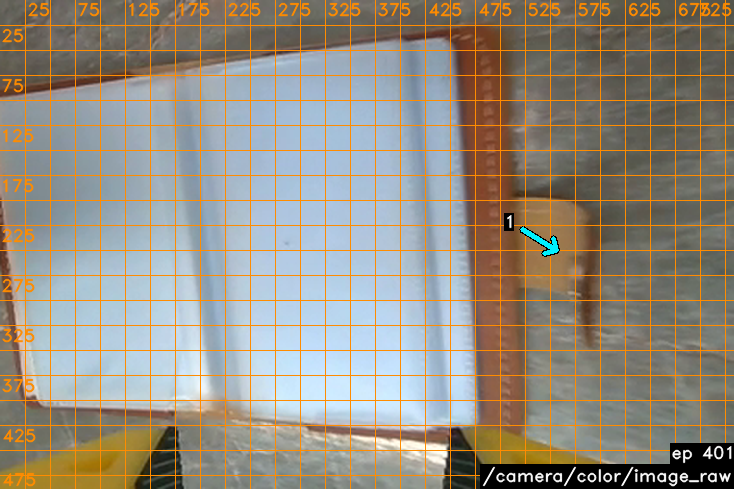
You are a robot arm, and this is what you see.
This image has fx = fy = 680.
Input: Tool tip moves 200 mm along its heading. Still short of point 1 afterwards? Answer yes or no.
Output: no
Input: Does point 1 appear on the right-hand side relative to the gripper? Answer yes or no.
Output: yes
